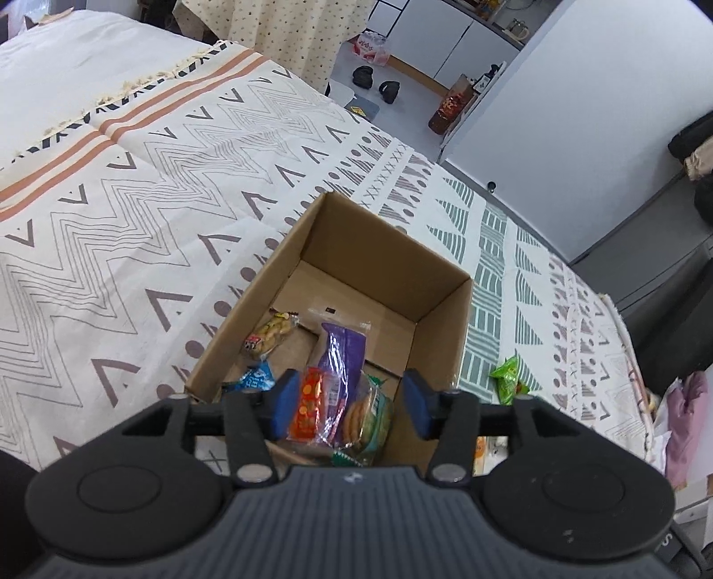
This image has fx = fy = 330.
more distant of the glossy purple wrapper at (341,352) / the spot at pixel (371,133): The spot at pixel (371,133).
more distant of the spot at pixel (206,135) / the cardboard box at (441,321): The spot at pixel (206,135).
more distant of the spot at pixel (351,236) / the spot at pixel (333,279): The spot at pixel (333,279).
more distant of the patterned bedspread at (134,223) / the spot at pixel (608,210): The spot at pixel (608,210).
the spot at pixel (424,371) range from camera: 10.4 inches.
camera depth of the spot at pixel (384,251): 11.3 inches.
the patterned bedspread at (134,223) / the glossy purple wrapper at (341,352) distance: 9.6 inches.
